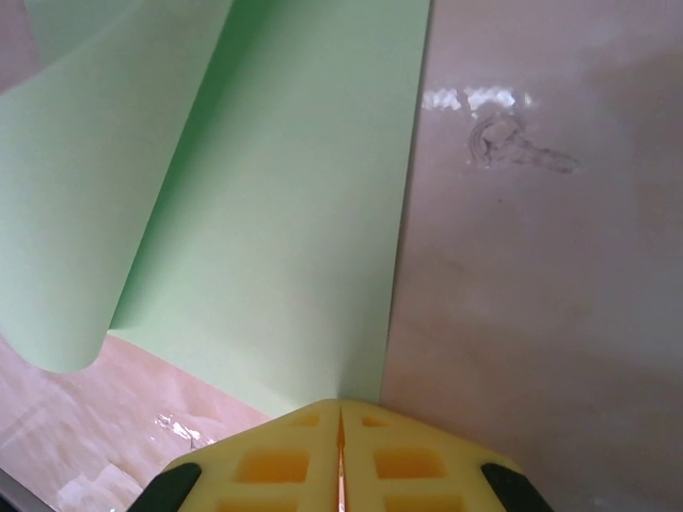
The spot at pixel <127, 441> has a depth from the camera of 0.157 m.
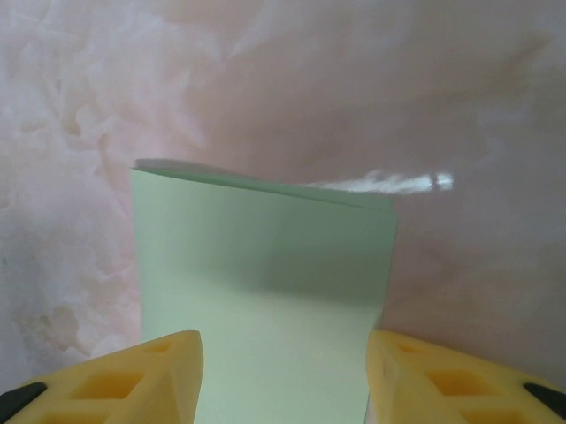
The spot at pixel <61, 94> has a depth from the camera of 0.144 m.
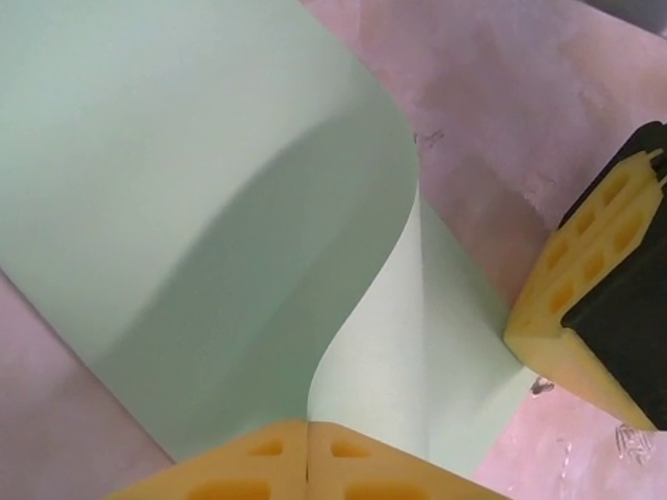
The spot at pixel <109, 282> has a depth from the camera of 0.124 m.
